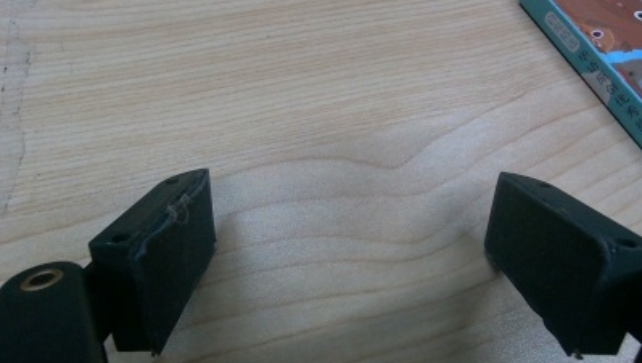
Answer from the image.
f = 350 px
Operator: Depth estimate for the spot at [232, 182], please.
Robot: 11.1 cm
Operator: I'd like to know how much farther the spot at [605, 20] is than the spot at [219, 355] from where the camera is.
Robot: 4.2 cm
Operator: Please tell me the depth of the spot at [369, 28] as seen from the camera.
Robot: 14.2 cm
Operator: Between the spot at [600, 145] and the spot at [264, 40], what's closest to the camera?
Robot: the spot at [600, 145]
